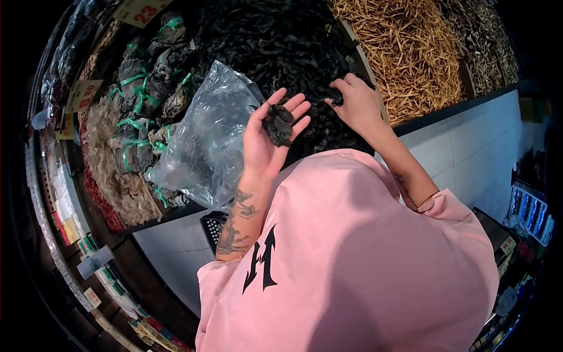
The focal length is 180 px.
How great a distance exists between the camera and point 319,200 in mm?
266

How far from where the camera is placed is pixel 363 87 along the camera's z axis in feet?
0.902

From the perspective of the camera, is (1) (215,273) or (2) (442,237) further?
(1) (215,273)

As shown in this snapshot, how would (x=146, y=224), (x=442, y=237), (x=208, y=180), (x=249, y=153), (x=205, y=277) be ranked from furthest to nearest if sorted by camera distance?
(x=146, y=224), (x=208, y=180), (x=205, y=277), (x=249, y=153), (x=442, y=237)

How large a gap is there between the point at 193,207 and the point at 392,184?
1.970 feet

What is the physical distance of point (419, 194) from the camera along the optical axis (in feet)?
0.934

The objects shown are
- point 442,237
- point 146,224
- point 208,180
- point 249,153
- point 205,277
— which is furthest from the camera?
point 146,224

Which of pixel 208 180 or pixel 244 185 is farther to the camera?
pixel 208 180

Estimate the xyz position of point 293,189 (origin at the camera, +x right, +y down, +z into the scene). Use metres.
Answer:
(0.012, 0.029, 0.310)

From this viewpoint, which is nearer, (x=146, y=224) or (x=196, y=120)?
(x=196, y=120)

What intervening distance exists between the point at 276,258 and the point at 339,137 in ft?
1.130

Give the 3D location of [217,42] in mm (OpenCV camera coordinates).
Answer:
(-167, -318, 328)

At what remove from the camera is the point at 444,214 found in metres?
0.203

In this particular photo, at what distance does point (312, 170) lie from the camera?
333 millimetres

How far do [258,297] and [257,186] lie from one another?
0.560ft

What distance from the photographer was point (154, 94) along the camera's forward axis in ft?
1.027

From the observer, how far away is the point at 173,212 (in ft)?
1.867

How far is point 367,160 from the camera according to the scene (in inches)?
16.02

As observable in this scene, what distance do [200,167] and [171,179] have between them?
0.335ft

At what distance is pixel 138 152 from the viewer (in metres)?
0.398

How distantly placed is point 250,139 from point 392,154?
0.827 feet

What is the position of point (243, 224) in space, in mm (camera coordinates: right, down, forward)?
(-79, 95, 317)

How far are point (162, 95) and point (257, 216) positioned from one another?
36.2 centimetres
